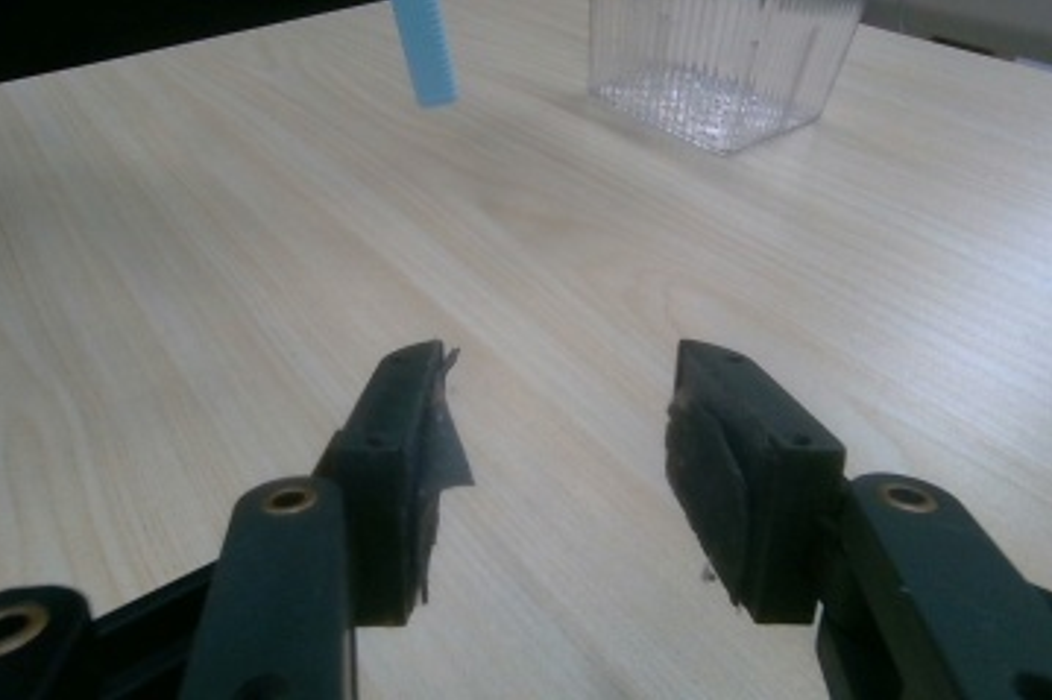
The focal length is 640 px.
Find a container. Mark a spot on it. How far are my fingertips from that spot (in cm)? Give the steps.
Where the fingertips would meet: pixel (552, 397), depth: about 11.2 cm
Container: pixel (719, 62), depth: about 27.2 cm
Ahead = object depth - fingertip depth = 27.2 - 11.2 = 16.0 cm
Right of the fingertips: about 8.5 cm
Down from the fingertips: about -13.2 cm
Distance = sqrt(ahead^2 + right^2 + down^2) = sqrt(16.0^2 + 8.5^2 + (-13.2)^2) = 22.4 cm
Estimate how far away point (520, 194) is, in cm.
26.9
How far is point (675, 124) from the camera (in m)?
0.307
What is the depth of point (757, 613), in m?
0.077
